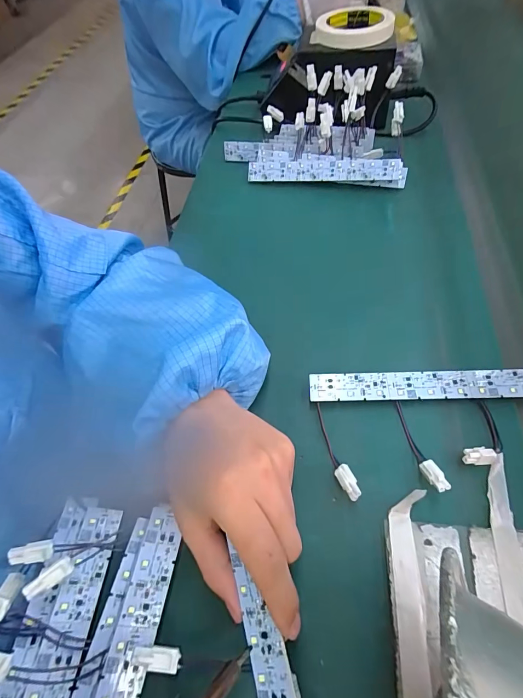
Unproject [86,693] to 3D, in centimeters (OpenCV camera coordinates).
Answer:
(-9.8, 19.4, 22.2)

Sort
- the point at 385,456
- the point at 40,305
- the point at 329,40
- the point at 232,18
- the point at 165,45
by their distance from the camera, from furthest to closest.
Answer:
the point at 165,45
the point at 232,18
the point at 329,40
the point at 40,305
the point at 385,456

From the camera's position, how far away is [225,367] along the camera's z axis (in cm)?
25.3

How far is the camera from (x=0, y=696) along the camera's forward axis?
0.233 m

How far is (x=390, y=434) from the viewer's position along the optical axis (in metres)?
0.279

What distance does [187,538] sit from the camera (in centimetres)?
22.2

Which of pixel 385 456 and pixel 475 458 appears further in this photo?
pixel 385 456

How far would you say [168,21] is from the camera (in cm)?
63.7

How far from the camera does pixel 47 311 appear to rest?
30.3 centimetres

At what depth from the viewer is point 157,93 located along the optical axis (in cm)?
89.5

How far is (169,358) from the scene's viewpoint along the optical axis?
0.735ft

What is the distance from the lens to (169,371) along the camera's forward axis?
221 mm

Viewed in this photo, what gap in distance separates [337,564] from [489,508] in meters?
0.113

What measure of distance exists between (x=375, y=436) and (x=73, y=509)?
0.232 metres

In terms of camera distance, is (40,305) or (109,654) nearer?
(109,654)

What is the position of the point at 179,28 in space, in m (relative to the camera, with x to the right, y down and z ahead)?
(-0.149, -0.600, 0.631)

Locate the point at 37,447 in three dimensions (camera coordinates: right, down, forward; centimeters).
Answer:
(-17.9, 7.8, 30.5)

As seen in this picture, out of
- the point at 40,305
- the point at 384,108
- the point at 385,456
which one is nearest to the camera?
the point at 385,456

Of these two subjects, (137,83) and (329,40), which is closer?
(329,40)

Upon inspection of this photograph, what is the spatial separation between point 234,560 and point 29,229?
0.974ft

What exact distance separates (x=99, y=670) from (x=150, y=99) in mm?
1104

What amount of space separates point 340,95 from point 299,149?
92 millimetres

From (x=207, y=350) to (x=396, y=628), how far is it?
0.205 meters
